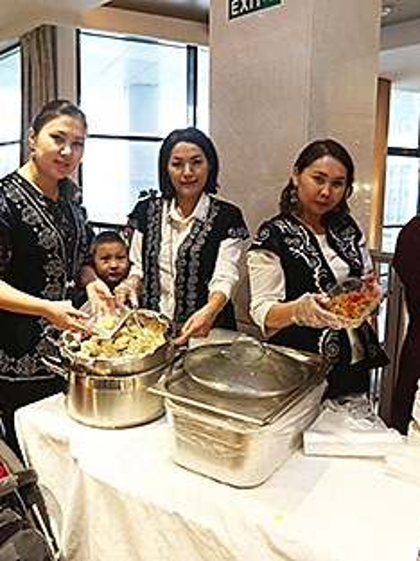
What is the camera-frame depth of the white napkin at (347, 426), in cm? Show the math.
Edges: (303, 434), (403, 437)
Actual span across the line of sight: about 25.4 cm
Span in the image = sqrt((403 - 303)^2 + (437 - 434)^2) = 100 px
Focal length: about 560 px
Distance = focal length * actual span / span in the image = 560 * 25.4 / 100 = 142.2 cm
